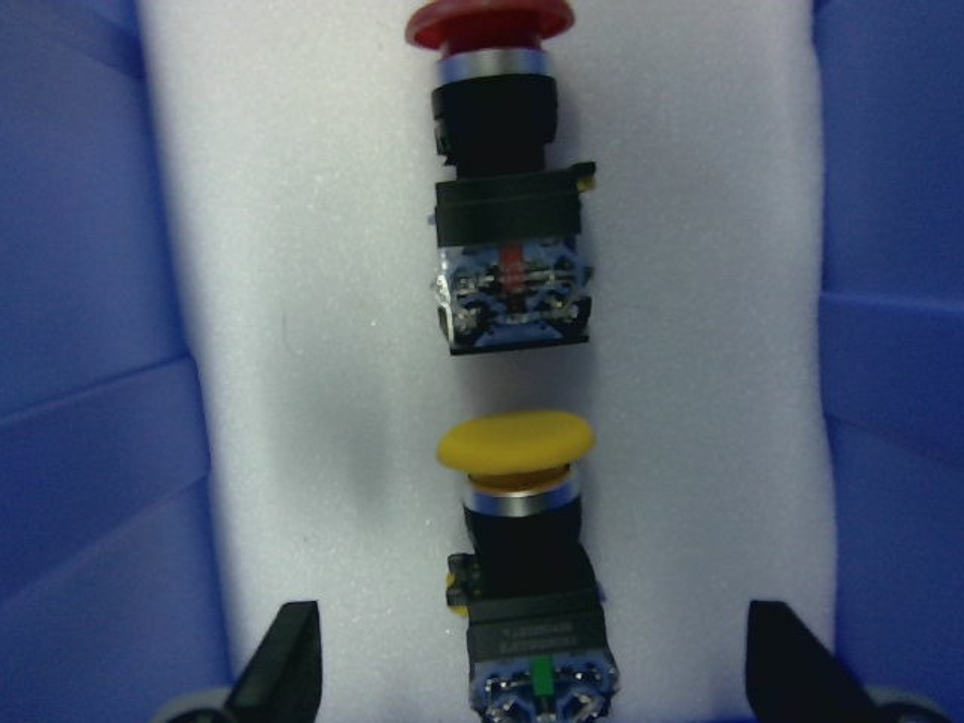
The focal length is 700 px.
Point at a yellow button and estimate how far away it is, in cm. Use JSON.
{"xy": [517, 443], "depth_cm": 16.6}
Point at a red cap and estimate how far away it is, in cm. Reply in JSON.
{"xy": [449, 26], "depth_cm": 15.0}
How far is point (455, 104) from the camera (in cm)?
15.3
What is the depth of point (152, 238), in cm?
17.8
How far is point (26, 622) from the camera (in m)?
0.122
